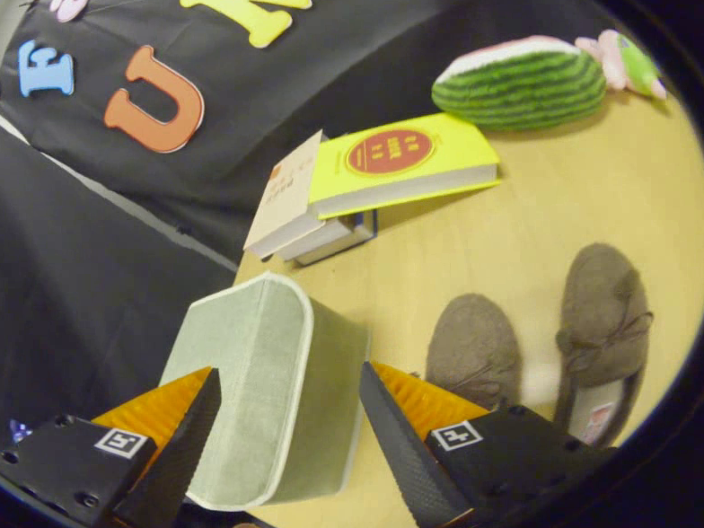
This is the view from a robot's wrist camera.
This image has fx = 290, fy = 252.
camera to the surface at [500, 242] distance pls
Use cm. Tell me briefly.
Around 30.9 centimeters.

camera to the surface at [229, 121] distance pls
Use cm. Tell me briefly.
Around 59.8 centimeters.

camera to the surface at [409, 48] distance pls
Use cm. Tell me briefly.
Around 41.7 centimeters.

camera to the surface at [153, 140] distance pls
Use cm. Tell me briefly.
Around 63.1 centimeters.

